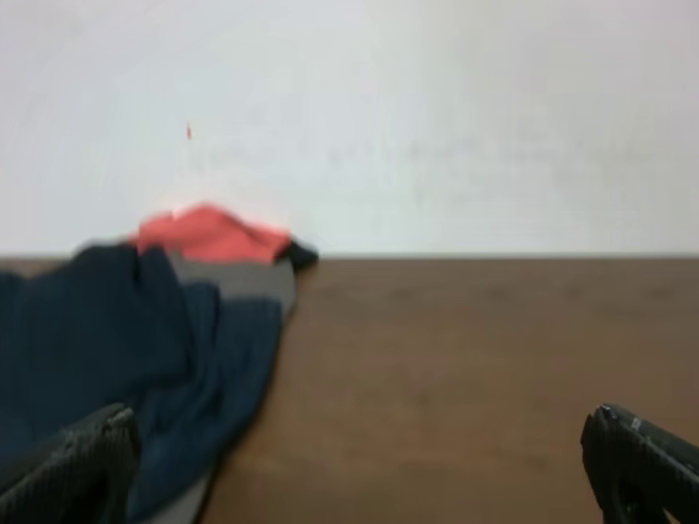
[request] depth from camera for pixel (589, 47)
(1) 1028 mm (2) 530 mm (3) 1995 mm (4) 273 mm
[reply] 2
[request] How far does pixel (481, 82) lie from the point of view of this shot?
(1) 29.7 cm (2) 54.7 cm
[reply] 2
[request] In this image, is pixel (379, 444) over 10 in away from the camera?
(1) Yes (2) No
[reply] 1
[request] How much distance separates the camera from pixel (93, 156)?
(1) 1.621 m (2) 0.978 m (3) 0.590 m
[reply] 3
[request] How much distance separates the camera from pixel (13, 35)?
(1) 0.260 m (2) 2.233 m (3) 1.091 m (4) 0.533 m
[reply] 4
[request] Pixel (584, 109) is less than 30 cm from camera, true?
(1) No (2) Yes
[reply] 1
